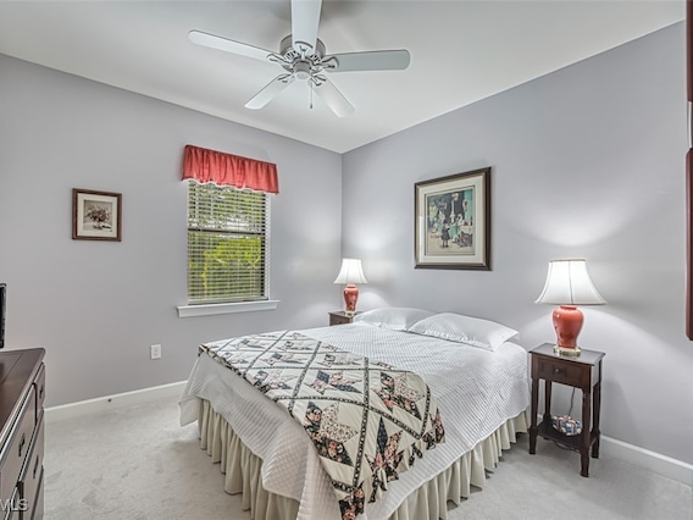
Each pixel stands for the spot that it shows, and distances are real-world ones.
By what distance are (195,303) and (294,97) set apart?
2141 mm

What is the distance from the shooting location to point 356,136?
155 inches

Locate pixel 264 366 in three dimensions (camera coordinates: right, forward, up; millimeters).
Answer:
(-466, 1913, -602)

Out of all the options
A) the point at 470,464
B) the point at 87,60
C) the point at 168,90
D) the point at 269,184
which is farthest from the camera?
the point at 269,184

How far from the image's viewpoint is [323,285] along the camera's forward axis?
4.35 m

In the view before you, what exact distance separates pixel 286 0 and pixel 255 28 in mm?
321

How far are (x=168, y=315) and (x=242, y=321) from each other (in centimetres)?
74

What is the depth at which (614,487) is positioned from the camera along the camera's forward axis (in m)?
1.99

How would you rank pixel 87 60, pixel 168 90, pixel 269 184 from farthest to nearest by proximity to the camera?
pixel 269 184 > pixel 168 90 > pixel 87 60

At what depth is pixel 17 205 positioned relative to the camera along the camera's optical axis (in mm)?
2422

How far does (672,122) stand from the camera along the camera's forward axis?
2137mm

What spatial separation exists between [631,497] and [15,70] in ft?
15.7

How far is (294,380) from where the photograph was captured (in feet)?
5.63

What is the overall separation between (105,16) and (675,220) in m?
3.61

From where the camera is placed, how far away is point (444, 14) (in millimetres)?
2021

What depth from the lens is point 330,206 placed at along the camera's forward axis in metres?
4.40

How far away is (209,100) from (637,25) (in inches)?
123

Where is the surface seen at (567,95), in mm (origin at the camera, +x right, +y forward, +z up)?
(1606, 2558, 1193)

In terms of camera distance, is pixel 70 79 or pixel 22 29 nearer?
pixel 22 29

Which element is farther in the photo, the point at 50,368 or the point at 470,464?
the point at 50,368

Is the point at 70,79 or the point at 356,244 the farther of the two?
the point at 356,244

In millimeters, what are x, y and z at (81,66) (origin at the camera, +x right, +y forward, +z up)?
(-2007, 2518, 1459)

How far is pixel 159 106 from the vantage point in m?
3.05
